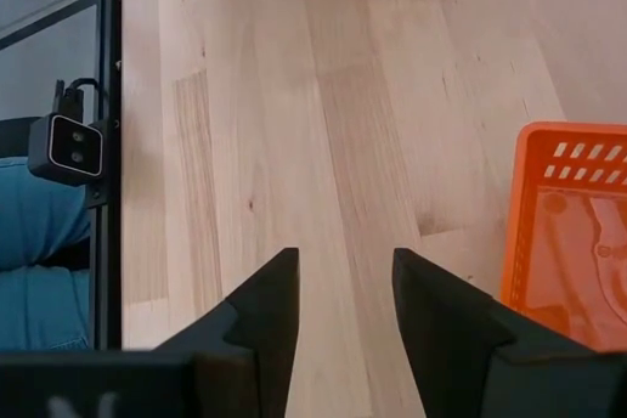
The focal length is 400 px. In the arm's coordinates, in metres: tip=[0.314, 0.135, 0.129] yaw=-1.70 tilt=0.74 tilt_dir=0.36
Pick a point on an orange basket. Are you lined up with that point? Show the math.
Orange basket: at (603, 274)
Going straight down, the gripper lands at: (425, 291)
Error right in the image ≈ 0.089 m
Error up in the image ≈ 0.007 m
Image right, in the arm's axes = (cos(yaw), sin(yaw)) = (cos(-1.70), sin(-1.70)) = (-0.129, -0.992)
Image up, in the arm's axes = (-sin(yaw), cos(yaw)) = (0.992, -0.129)
Move = error right * image right + error up * image up = 0.089 * (-0.129, -0.992) + 0.007 * (0.992, -0.129) = (-0.005, -0.089) m
New position = tip + move = (0.314, 0.135) + (-0.005, -0.089) = (0.309, 0.046) m
Length of the move = sqrt((-0.005)^2 + (-0.089)^2) = 0.089 m
Lined up (within 0.02 m)? 0.089 >= 0.02, so no
